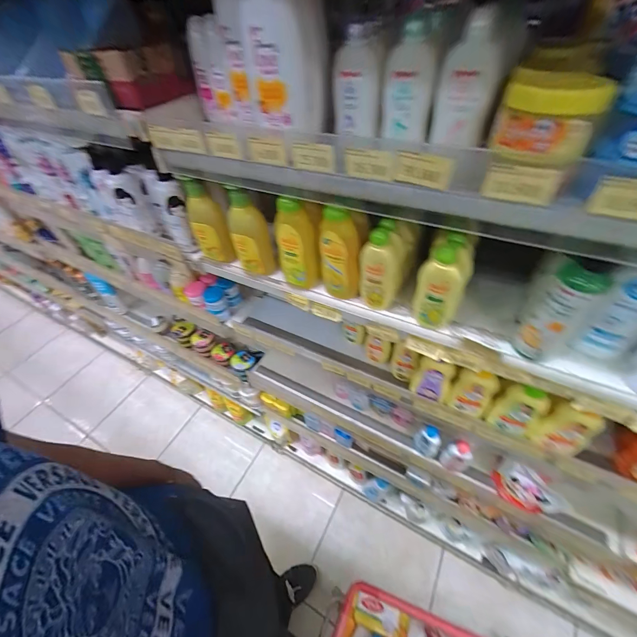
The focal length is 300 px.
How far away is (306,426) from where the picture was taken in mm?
1000

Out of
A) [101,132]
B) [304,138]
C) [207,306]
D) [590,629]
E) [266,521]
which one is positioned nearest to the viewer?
[304,138]

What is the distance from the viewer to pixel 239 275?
57.2 centimetres

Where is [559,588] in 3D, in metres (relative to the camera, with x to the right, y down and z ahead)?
(0.702, 0.787, 0.886)

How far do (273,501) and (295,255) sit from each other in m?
1.218

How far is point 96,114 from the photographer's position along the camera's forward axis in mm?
440

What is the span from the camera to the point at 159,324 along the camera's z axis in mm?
1102

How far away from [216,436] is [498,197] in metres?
1.603

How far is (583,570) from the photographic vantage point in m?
0.737

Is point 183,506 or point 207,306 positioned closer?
point 183,506

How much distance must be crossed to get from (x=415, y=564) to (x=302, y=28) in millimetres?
1475

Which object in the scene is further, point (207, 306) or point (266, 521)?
point (266, 521)

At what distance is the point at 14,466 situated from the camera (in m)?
0.221

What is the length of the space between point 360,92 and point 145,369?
69.09 inches

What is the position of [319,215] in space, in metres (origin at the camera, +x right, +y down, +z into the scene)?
(0.001, -0.149, 0.440)

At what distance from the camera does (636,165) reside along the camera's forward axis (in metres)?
0.226

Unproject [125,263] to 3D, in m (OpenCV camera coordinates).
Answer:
(-0.559, -0.159, 0.880)

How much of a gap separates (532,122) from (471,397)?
1.299ft

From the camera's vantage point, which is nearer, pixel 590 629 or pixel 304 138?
pixel 304 138

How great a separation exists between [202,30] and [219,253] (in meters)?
0.313

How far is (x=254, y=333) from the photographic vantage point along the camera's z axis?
0.731 metres

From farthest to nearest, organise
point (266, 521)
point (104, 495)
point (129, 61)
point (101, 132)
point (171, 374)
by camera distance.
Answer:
point (171, 374) → point (266, 521) → point (101, 132) → point (129, 61) → point (104, 495)

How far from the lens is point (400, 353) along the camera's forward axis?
0.582m
